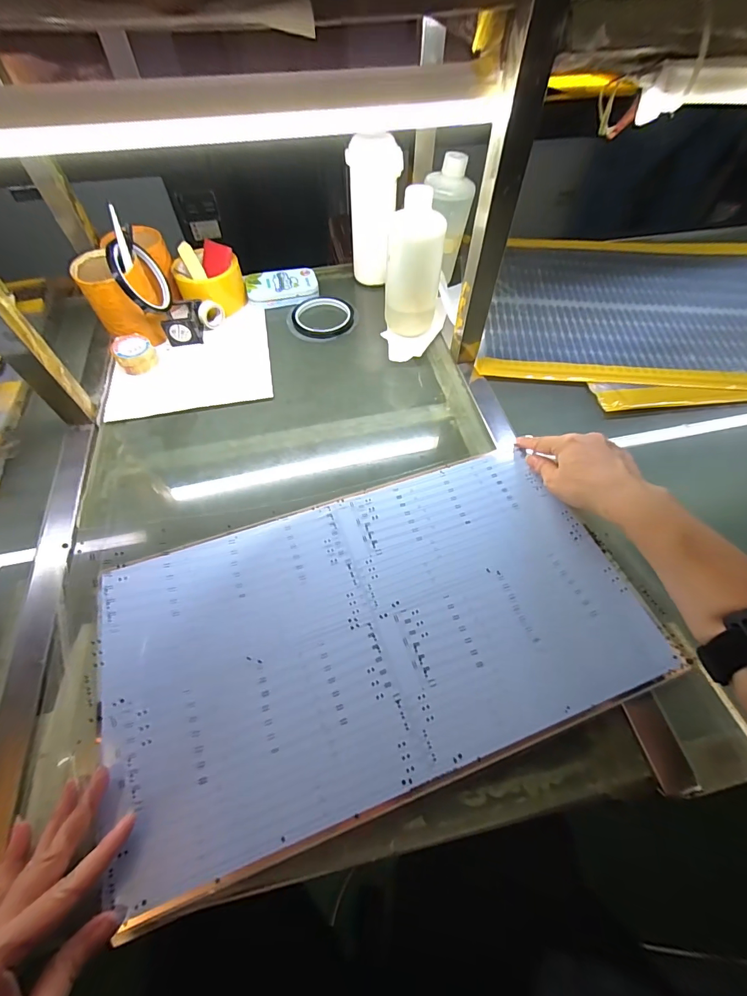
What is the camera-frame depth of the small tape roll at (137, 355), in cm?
52.3
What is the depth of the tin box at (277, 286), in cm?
60.7
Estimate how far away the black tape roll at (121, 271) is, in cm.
50.9
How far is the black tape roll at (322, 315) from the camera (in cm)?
58.2
